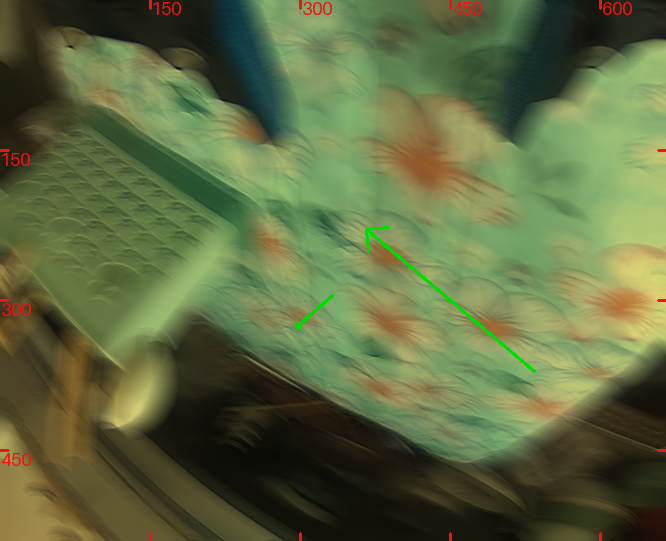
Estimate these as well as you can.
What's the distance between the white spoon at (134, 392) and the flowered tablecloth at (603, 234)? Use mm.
244
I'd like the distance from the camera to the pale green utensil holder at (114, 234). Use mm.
242
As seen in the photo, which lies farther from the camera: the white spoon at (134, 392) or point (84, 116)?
point (84, 116)
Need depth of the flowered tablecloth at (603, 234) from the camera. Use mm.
127
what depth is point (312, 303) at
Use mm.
297
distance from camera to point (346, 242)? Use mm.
233
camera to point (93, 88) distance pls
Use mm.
289
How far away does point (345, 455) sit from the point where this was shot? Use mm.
607
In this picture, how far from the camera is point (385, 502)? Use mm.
703
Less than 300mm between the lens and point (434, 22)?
Yes.
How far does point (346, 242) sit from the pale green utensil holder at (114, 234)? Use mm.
156
